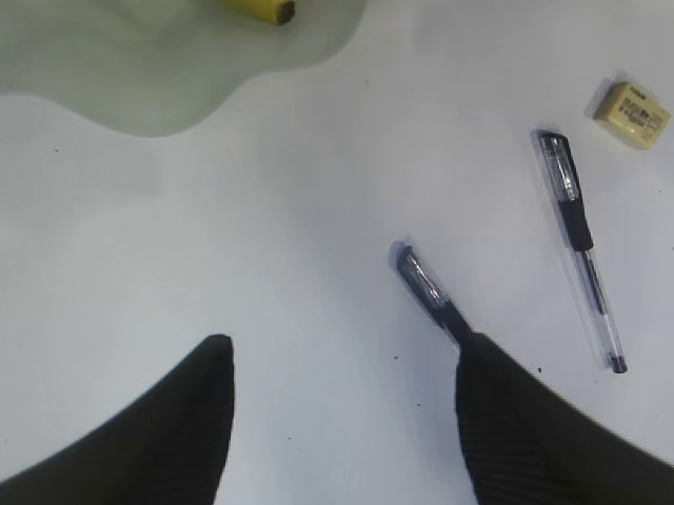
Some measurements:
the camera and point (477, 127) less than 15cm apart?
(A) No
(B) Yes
A
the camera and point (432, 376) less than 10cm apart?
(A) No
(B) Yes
A
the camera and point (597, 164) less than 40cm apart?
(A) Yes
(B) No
A
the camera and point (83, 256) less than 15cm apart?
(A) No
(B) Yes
A
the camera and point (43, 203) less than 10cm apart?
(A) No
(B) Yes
A
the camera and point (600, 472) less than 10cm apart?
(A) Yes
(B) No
A
